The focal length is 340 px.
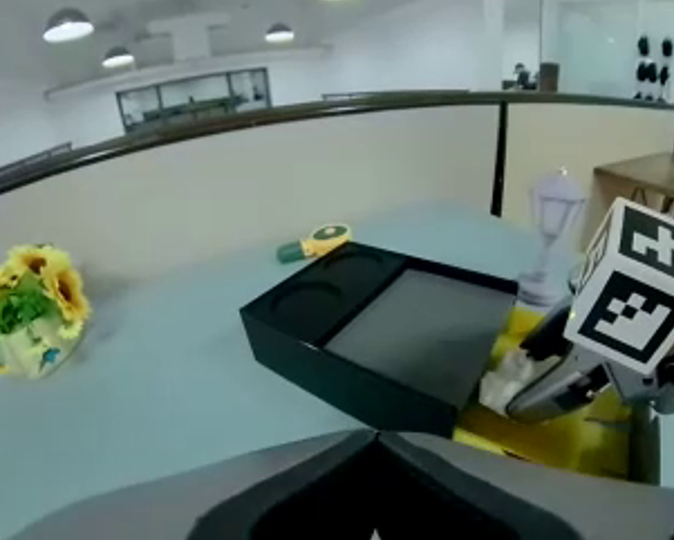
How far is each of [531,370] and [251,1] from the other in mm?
7182

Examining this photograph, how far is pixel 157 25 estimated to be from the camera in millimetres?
4710

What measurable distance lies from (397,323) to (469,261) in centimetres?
28.0

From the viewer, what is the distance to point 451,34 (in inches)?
152.12

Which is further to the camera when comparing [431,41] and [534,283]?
[431,41]

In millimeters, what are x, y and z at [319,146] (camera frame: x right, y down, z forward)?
(-40, -261, 695)

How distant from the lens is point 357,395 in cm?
30.2

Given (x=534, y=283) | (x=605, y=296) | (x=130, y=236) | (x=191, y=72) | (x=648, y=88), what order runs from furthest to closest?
1. (x=191, y=72)
2. (x=648, y=88)
3. (x=130, y=236)
4. (x=534, y=283)
5. (x=605, y=296)

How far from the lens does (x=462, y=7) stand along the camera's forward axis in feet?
11.553

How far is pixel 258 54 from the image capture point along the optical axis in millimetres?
6149

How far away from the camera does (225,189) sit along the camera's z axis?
0.656 metres

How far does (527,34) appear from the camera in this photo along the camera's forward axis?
385.0 cm

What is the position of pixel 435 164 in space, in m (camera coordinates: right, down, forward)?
(0.254, -0.276, 0.834)

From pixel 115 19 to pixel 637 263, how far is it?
24.351ft

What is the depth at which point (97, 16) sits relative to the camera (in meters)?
4.286

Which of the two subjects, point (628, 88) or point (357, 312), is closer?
point (357, 312)

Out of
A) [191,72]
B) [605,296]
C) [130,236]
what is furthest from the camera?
[191,72]

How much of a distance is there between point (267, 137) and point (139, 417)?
1.736ft

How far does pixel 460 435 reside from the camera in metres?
0.261

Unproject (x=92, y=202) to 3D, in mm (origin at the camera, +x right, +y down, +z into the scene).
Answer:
(-456, -123, 562)

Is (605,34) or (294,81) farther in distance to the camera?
(294,81)

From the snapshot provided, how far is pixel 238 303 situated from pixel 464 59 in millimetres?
4767

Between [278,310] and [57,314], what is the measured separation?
0.324 meters
